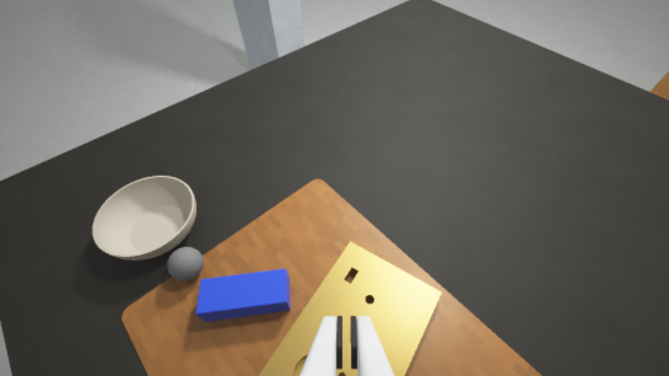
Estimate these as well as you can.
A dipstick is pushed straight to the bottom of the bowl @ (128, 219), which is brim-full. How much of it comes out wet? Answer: 1.5 inches
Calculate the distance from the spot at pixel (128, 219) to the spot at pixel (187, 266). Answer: 5.6 inches
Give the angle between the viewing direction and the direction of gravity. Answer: 37°
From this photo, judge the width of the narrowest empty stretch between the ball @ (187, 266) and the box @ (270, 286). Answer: 0.7 inches
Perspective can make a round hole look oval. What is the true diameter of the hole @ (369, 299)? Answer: 0.4 inches
